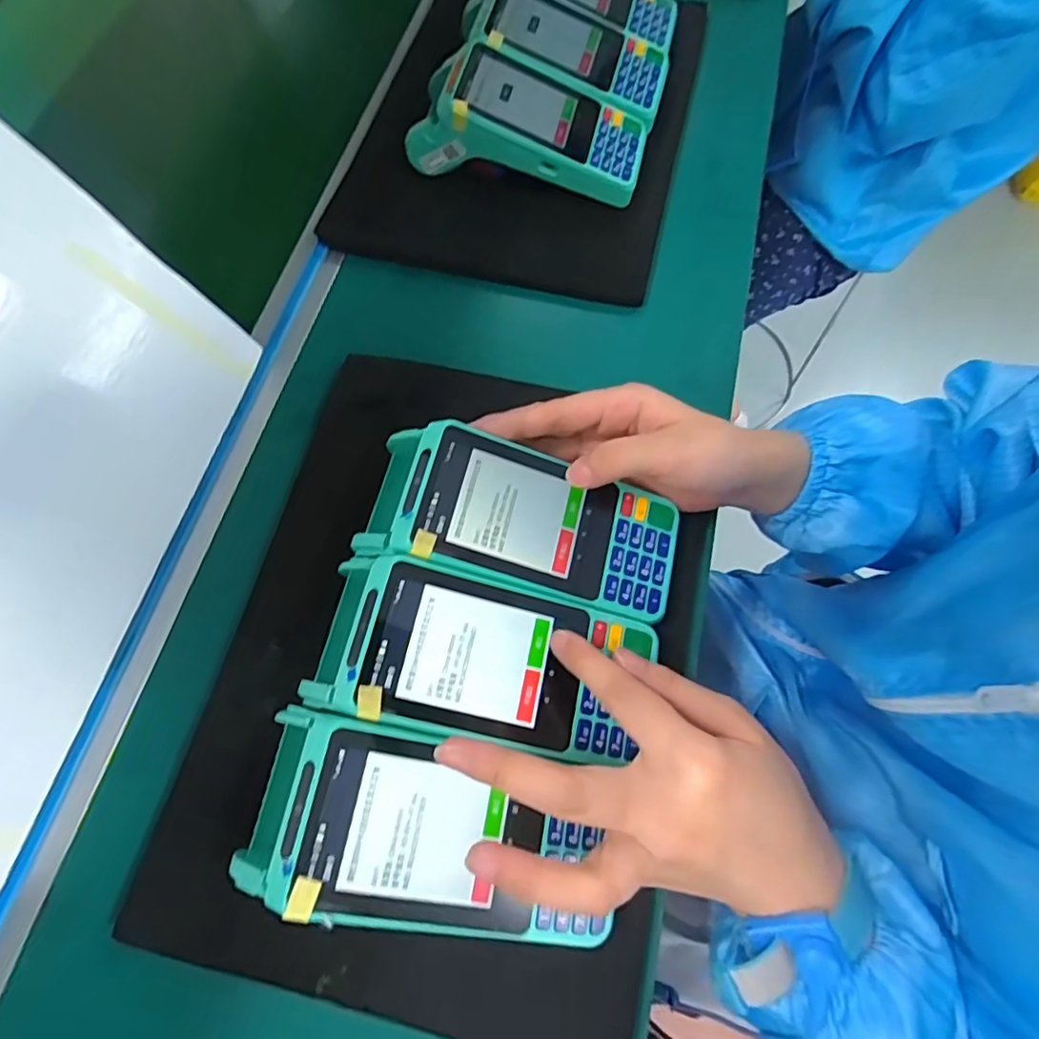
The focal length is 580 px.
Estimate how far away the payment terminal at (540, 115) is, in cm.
43.0
